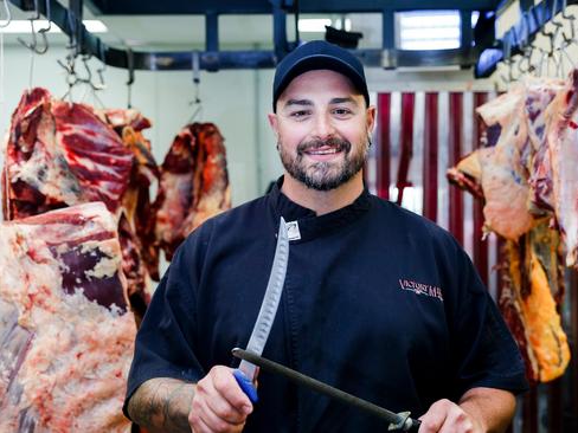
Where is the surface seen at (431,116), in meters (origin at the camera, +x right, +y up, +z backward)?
(0.72, 0.51, -4.26)

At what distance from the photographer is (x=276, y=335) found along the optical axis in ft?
6.37

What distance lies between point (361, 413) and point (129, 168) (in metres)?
1.61

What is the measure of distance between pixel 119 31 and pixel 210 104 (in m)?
0.64

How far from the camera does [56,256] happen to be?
2417mm

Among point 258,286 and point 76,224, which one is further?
point 76,224

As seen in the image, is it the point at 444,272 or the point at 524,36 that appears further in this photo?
the point at 524,36

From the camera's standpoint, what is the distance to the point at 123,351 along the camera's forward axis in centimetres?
236

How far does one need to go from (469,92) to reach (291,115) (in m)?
2.44

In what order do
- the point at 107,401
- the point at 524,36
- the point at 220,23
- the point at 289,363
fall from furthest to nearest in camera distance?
the point at 220,23 → the point at 524,36 → the point at 107,401 → the point at 289,363

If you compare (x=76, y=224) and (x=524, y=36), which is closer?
(x=76, y=224)

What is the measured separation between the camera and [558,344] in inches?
128

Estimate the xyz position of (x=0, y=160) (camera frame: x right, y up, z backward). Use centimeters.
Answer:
(-143, 28, -426)

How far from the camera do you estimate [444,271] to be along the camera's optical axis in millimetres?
2117

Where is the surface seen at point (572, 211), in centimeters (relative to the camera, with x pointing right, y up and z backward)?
(75, 1, -220)

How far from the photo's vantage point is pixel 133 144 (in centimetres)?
353

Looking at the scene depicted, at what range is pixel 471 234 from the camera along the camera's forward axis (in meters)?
4.30

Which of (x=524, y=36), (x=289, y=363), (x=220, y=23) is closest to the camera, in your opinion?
(x=289, y=363)

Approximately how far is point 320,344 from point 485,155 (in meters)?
1.42

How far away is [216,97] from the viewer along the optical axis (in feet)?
15.7

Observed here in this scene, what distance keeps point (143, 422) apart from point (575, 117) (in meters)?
1.38

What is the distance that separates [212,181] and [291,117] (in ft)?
6.35

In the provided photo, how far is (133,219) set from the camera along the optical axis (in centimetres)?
364
